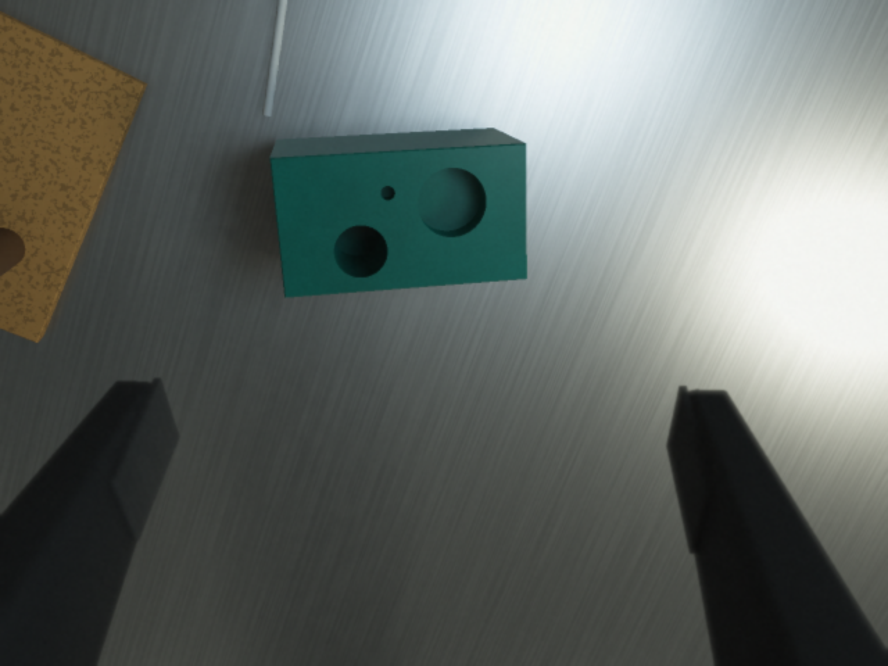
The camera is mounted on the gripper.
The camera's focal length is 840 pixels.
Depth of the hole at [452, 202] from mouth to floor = 1.1 centimetres
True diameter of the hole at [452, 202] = 2.5 centimetres
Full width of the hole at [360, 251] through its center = 1.9 centimetres
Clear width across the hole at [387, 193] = 0.5 centimetres
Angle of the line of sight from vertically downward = 21 deg
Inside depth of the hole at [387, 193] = 0.7 centimetres
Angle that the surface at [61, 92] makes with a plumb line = 90 deg
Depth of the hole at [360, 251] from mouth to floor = 3.3 centimetres
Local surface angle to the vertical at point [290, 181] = 90 deg
